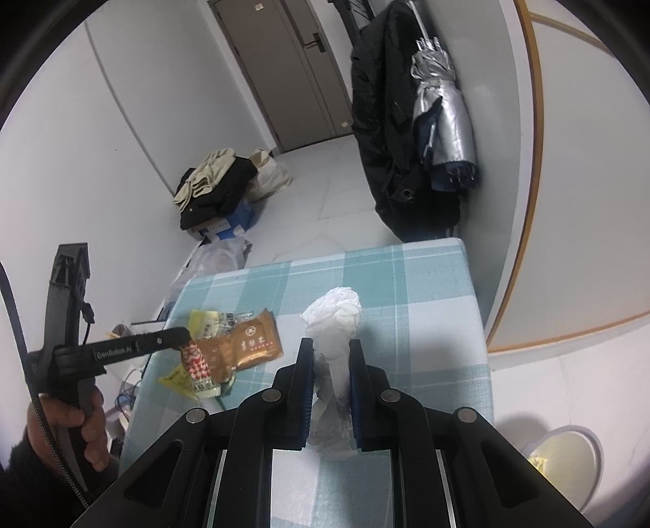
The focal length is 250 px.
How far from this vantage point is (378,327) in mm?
229

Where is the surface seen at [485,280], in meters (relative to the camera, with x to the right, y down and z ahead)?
(0.240, -0.002, 0.335)

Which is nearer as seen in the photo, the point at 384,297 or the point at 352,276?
the point at 384,297

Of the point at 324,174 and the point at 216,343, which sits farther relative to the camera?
the point at 324,174

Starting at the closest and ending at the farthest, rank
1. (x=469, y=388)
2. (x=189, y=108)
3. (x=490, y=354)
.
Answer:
(x=469, y=388) → (x=490, y=354) → (x=189, y=108)

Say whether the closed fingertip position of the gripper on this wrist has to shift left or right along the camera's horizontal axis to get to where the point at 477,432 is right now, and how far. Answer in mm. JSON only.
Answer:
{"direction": "right", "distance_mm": 42}

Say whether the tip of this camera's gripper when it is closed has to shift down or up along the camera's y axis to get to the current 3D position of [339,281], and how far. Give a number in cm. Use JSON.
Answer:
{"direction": "up", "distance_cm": 3.6}

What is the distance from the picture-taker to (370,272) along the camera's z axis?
0.274m

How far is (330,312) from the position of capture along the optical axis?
13.7cm

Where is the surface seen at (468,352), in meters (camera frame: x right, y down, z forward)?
(0.115, 0.060, 0.180)

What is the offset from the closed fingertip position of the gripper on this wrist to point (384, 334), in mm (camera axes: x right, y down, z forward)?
(48, 12, 93)

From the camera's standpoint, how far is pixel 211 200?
3.416 ft

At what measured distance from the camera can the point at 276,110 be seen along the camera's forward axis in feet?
6.384

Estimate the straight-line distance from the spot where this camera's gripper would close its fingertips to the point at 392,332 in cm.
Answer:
10.6

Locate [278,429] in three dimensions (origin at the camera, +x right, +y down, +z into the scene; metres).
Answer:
(-0.016, 0.045, 0.065)

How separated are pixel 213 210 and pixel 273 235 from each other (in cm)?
33.1

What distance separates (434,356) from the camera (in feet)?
0.626

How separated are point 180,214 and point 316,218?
2.529 ft

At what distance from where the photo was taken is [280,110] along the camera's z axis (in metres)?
1.941

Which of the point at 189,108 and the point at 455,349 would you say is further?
the point at 189,108

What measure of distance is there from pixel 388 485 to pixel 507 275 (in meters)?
0.272

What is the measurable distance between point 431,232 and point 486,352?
0.305 metres

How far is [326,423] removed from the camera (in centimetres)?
11.2

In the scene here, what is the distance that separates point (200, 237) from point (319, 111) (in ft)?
5.202

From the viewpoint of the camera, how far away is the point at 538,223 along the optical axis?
0.197 metres

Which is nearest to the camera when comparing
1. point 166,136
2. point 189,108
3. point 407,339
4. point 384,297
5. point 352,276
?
point 407,339

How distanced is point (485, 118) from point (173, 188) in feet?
4.756
